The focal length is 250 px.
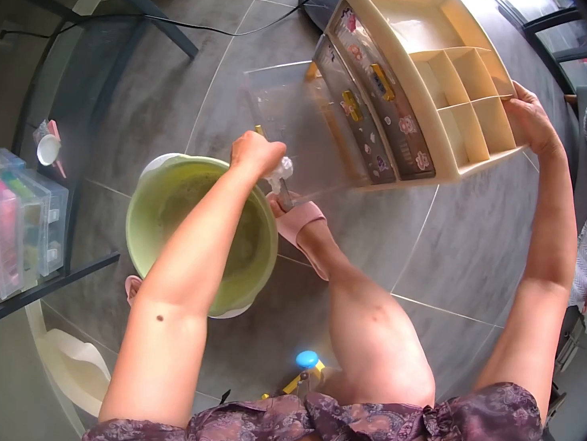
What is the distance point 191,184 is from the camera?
1.625 feet

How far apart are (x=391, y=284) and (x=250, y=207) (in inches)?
15.98

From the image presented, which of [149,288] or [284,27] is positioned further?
[284,27]

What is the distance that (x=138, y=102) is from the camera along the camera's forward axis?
0.478 meters

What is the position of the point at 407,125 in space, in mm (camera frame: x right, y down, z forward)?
(135, -111, 254)

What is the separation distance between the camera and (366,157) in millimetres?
378

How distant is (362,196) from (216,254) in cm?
39.7

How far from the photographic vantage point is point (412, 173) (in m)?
0.290

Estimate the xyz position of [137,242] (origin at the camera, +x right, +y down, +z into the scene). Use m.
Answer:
(-0.324, 0.044, 0.441)

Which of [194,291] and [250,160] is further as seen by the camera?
[250,160]

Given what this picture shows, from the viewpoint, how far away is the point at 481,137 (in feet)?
0.709

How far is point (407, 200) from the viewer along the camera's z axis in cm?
56.3

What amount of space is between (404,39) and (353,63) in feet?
0.276

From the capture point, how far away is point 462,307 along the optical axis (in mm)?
610

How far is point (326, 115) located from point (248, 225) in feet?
0.925

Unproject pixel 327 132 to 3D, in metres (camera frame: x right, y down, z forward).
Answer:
(0.071, -0.175, 0.471)

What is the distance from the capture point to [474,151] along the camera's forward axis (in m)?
0.235

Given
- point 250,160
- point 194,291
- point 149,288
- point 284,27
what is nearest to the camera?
point 149,288

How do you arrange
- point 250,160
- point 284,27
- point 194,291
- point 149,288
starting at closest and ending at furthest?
1. point 149,288
2. point 194,291
3. point 250,160
4. point 284,27

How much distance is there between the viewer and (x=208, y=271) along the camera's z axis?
23.1 cm

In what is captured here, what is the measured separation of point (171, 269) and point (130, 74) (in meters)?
0.590

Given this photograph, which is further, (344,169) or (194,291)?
(344,169)

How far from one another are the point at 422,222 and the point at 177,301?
1.881 ft
